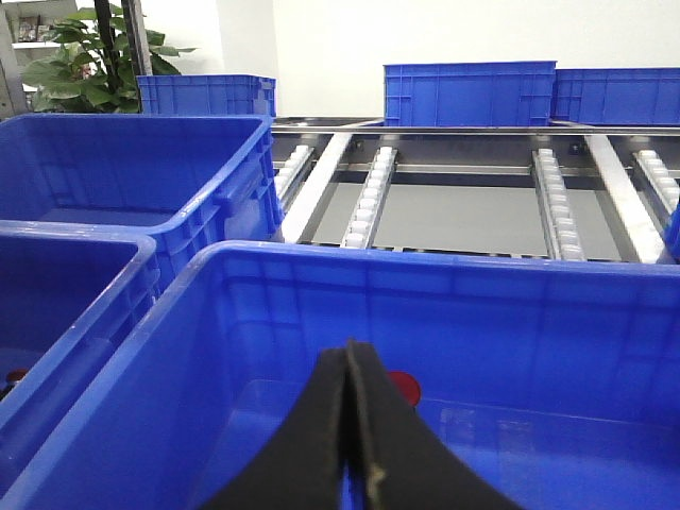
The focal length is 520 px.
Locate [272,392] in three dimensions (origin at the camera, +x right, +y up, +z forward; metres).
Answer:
(-0.068, -0.142, 0.498)

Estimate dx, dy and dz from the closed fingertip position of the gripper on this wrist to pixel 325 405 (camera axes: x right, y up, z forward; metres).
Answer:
(-0.004, 0.005, -0.030)

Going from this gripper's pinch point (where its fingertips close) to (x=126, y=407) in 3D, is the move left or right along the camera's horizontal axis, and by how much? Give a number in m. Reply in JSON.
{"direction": "left", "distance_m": 0.139}

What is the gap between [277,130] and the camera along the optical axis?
104.6 cm

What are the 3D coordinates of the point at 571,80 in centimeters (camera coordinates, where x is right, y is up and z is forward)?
(59.8, 43.2, 138.4)

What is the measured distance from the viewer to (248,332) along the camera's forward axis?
1.571 ft

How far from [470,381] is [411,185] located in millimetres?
601

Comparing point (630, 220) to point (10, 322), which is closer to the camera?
point (10, 322)

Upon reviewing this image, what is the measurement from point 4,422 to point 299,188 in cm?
67.2

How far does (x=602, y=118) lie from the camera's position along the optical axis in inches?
55.28

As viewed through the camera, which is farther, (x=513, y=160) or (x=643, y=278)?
(x=513, y=160)

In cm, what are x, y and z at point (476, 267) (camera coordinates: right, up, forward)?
(10.0, -1.7, 39.2)

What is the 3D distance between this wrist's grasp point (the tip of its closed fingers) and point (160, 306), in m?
0.294

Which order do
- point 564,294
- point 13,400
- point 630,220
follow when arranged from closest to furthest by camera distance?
1. point 13,400
2. point 564,294
3. point 630,220

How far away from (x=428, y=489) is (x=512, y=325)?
0.371 metres

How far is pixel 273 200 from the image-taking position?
730 millimetres

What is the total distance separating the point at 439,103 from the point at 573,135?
0.392m

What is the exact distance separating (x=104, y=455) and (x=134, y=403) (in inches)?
1.41

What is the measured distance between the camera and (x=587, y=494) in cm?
39.7

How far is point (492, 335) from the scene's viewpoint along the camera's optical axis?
0.422 meters

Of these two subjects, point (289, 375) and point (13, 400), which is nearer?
point (13, 400)

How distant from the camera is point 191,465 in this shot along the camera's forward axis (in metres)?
0.418

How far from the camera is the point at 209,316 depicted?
1.425ft

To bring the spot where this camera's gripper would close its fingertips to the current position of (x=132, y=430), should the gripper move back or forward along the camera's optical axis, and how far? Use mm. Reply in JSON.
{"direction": "forward", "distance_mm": 222}

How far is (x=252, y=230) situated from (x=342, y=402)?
592 mm

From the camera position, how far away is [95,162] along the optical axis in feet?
2.618

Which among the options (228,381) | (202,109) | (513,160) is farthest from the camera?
(202,109)
